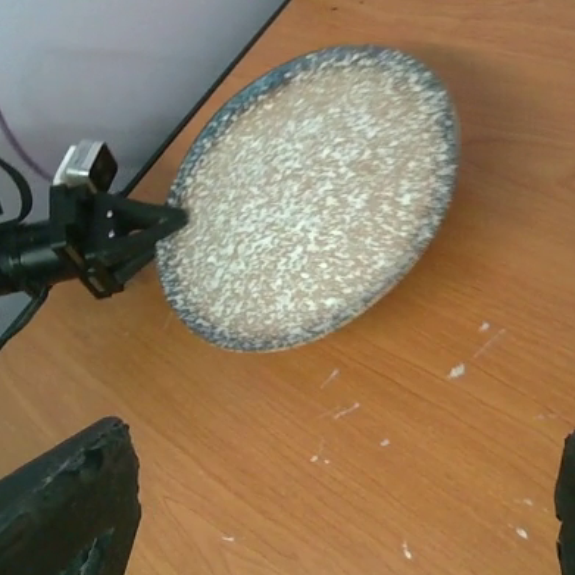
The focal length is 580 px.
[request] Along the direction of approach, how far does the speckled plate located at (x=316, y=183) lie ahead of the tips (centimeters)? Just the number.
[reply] 36.0
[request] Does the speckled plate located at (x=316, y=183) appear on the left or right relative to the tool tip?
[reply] left
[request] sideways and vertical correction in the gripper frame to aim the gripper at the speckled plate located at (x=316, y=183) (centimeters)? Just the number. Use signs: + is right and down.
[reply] -2.5, 9.5
